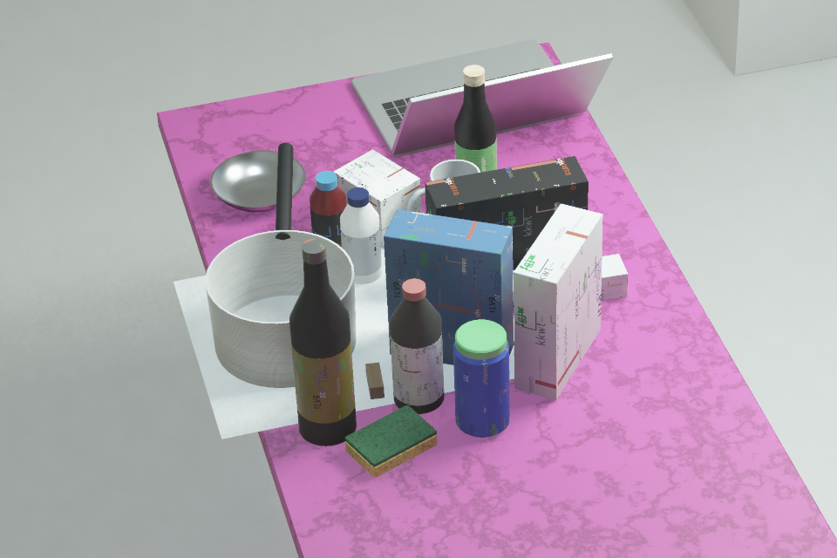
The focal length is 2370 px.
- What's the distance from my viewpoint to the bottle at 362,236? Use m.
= 3.29
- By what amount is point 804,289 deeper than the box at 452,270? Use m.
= 1.33
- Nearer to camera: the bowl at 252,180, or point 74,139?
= bowl at 252,180
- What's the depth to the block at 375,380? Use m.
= 3.15
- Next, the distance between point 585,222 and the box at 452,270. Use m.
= 0.19
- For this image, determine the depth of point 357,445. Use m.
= 3.05
